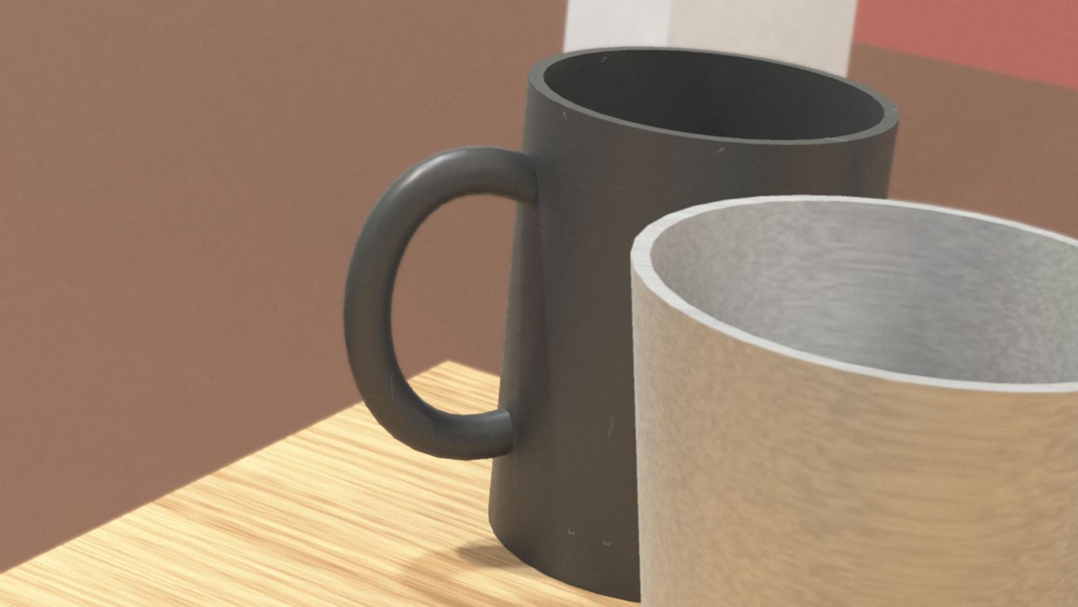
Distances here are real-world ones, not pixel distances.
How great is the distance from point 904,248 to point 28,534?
209.3 centimetres

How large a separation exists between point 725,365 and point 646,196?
0.11m

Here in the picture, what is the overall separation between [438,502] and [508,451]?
0.03 meters

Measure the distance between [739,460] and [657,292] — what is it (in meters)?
0.03

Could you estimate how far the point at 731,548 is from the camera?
333 mm

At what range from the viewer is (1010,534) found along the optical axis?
32.0 cm

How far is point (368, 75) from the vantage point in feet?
14.38

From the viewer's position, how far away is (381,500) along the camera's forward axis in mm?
490

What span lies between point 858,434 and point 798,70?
185 mm

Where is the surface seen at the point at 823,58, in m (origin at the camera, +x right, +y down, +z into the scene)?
(0.395, -0.340, 3.080)

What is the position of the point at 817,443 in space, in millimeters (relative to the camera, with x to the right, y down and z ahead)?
(40, 20, 317)

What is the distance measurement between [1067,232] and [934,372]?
11.537 feet

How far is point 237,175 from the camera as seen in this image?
12.047 feet

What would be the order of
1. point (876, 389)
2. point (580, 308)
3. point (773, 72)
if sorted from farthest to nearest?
1. point (773, 72)
2. point (580, 308)
3. point (876, 389)

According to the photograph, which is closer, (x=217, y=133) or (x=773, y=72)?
(x=773, y=72)

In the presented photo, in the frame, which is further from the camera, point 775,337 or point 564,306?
point 564,306

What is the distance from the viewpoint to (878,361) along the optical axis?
39.5cm

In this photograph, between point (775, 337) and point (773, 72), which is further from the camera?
point (773, 72)

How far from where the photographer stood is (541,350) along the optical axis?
17.83 inches

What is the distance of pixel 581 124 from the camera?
1.420ft

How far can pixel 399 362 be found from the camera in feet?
9.67

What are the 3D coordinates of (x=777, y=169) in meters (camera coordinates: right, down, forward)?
(0.046, -0.026, 0.425)

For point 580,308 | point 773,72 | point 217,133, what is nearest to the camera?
point 580,308
